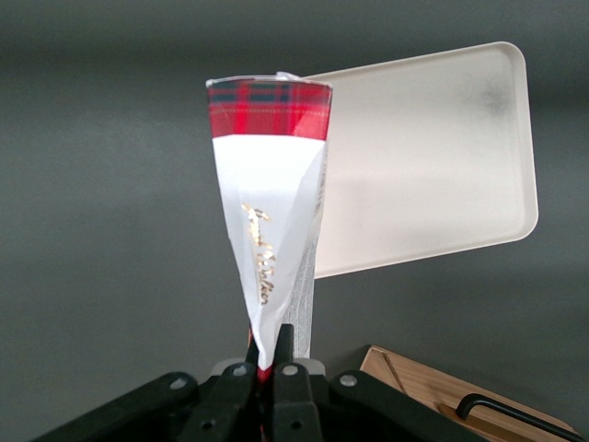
Prompt: From the camera, how far is the spot at pixel 537,121 (centimeters)? Roughly is fine.
Response: 48 centimetres

Prompt: i need the depth for the spot at pixel 99,275
In centimeters, please. Roughly is fine.
Response: 50 centimetres

Prompt: For the log: distance between the red cookie box located at 269,222 and the spot at pixel 537,121 (centimeters)? Roughly is fine.
Response: 51 centimetres

Prompt: What's the depth to the red cookie box located at 269,222 (centimeters)? Roughly is fine.
Response: 12 centimetres

Prompt: Please tell me the depth of the spot at pixel 216,193 as seen from the camera. In centimeters, please. Roughly is fine.
Response: 49 centimetres

Prompt: Tell me the distance between the camera and the spot at pixel 330,215. In centimeters, please. Roughly is fine.
Response: 49 centimetres

